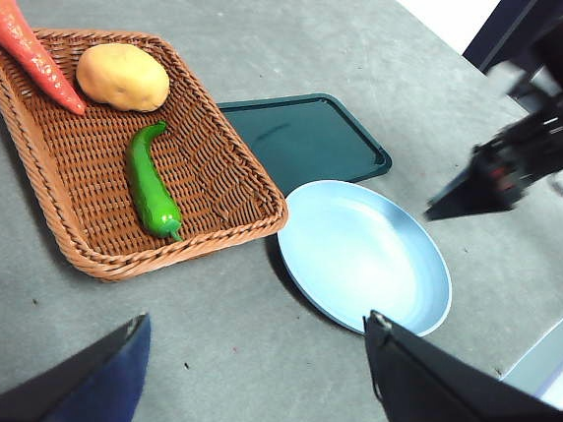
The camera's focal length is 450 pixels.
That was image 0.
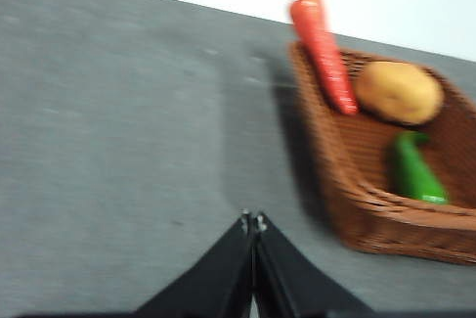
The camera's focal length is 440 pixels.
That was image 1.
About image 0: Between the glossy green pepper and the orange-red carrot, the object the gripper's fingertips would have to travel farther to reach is the orange-red carrot.
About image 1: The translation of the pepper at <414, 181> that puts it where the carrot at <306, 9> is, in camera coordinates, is 7.2 centimeters left, 16.8 centimeters up and 11.3 centimeters forward.
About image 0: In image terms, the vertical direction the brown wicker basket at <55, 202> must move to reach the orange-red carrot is up.
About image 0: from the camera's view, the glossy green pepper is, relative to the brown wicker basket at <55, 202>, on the right.
